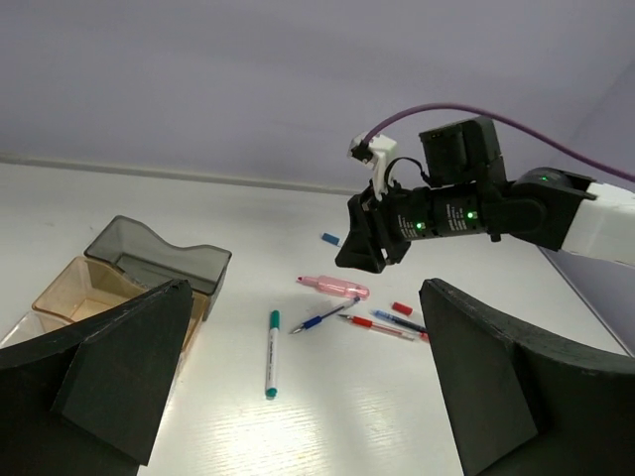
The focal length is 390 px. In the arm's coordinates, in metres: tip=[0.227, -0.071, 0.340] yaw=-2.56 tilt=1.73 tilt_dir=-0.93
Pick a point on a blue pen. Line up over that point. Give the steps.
Blue pen: at (314, 321)
Spot straight below the gripper: below the image
Offset right in the image ~ 0.091 m
Offset up in the image ~ 0.238 m
Image right, in the arm's axes = (cos(yaw), sin(yaw)) = (cos(-2.56), sin(-2.56)) = (-0.836, -0.549)
Image up, in the arm's axes = (-sin(yaw), cos(yaw)) = (0.549, -0.836)
Move = offset right * image right + offset up * image up = 0.091 * (-0.836, -0.549) + 0.238 * (0.549, -0.836) = (0.055, -0.249) m
Goal = tip + move = (0.227, -0.071) + (0.055, -0.249) = (0.282, -0.320) m
Length of the move = sqrt(0.055**2 + (-0.249)**2) = 0.255 m
Lined up before the move (within 0.02 m)? 0.255 >= 0.02, so no
